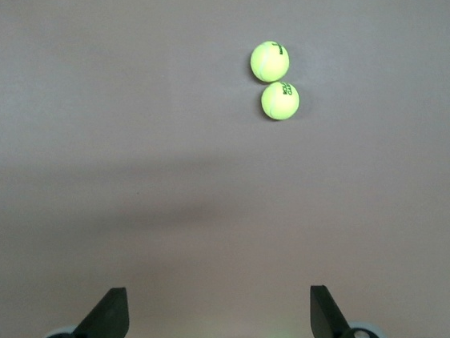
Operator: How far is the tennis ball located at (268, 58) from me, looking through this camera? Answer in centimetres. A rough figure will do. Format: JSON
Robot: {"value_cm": 52}
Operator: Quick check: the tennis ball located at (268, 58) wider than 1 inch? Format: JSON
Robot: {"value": true}
